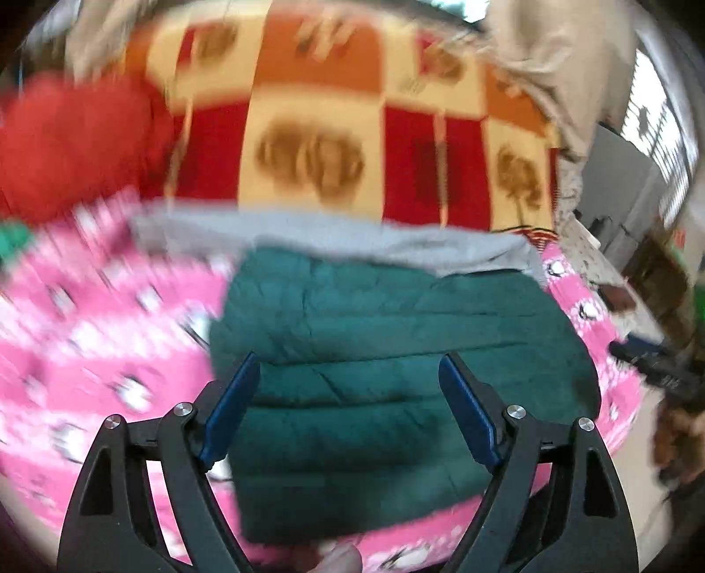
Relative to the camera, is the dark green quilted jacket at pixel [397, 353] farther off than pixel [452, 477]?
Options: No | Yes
Yes
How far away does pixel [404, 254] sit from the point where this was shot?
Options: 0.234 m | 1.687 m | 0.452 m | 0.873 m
0.452 m
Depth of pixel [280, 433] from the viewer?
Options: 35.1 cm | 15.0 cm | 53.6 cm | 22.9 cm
15.0 cm
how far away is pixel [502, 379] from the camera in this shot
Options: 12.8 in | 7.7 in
7.7 in
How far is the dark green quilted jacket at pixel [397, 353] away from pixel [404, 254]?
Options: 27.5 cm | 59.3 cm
27.5 cm
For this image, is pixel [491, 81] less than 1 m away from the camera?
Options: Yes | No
Yes
